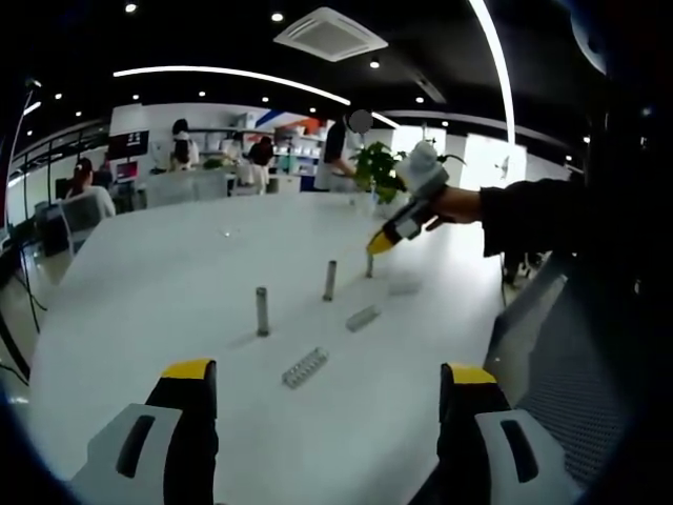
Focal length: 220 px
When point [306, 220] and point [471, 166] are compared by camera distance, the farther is point [471, 166].
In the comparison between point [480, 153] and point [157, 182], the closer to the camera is point [157, 182].
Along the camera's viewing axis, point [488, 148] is 353 centimetres out.
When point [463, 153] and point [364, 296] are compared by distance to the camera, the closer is point [364, 296].
